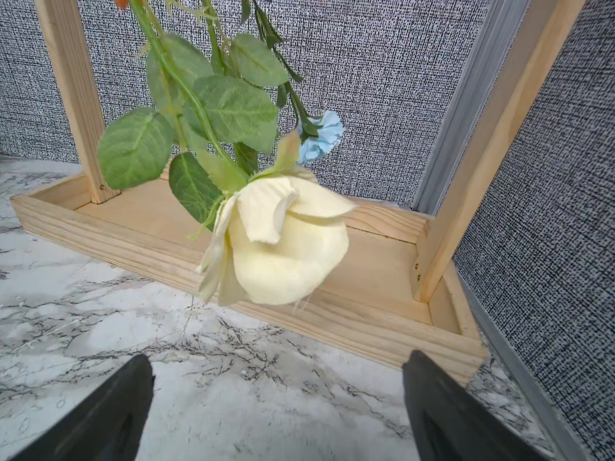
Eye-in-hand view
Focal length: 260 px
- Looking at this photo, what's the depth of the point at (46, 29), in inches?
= 10.9
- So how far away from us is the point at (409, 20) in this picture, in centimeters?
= 42.9
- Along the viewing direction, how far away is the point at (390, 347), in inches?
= 10.2
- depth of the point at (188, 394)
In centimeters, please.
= 21.2
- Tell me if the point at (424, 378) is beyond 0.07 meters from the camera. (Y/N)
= Y
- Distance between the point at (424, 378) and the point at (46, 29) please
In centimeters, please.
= 49.3
